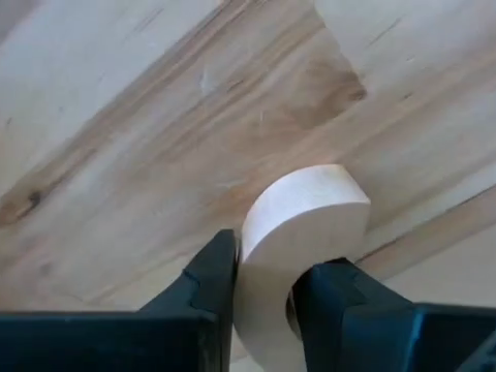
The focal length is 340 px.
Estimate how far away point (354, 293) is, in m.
0.07
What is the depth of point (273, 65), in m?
0.10
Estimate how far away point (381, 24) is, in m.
0.09
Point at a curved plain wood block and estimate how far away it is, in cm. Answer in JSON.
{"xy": [307, 217], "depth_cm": 8.0}
